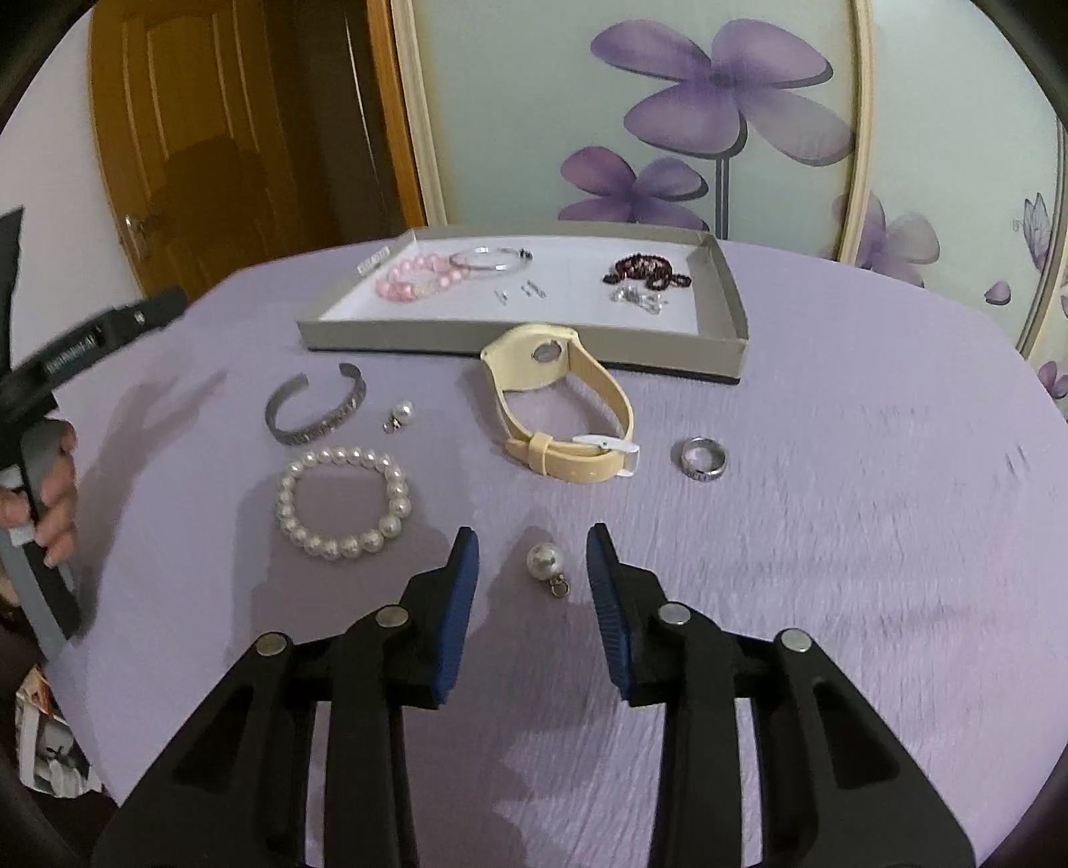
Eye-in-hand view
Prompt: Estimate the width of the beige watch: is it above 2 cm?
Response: Yes

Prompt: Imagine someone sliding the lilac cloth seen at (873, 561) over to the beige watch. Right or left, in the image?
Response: Left

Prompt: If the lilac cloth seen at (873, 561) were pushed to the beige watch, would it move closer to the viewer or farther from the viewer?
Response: Farther

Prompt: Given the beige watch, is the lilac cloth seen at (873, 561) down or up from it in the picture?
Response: Down

